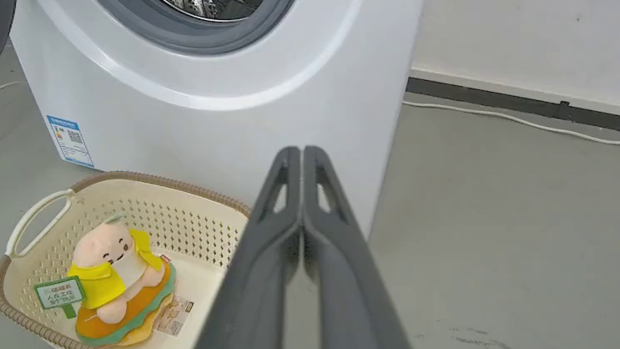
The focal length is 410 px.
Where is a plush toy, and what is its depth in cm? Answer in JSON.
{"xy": [123, 275], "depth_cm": 51.6}
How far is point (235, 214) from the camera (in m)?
0.576
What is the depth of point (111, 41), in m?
0.601
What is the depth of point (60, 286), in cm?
47.7
